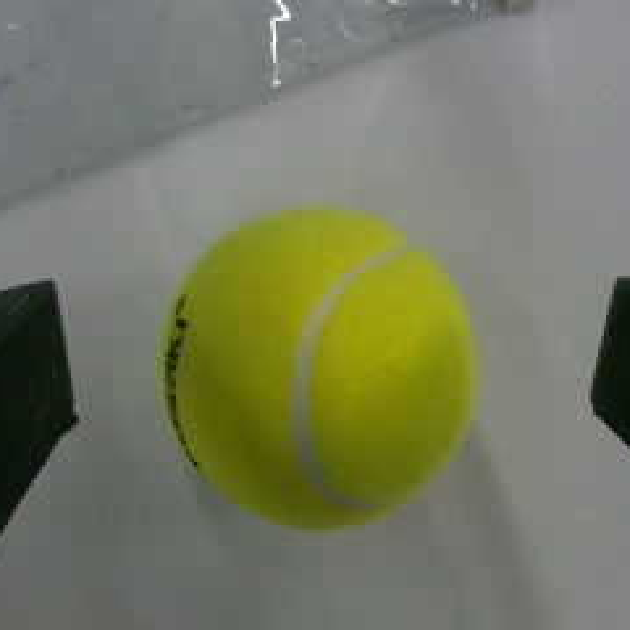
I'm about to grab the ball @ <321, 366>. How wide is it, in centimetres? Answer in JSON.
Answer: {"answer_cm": 5.8}
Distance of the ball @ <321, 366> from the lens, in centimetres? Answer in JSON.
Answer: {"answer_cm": 9.4}
